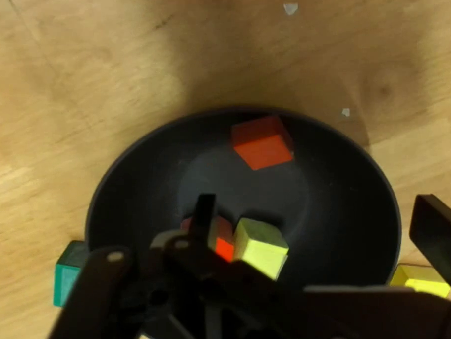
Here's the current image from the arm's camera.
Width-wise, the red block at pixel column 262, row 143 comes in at 1.3 inches.
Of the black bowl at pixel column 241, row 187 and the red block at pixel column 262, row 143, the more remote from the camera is the black bowl.
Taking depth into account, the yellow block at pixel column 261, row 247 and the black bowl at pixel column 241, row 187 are 1.8 inches apart.
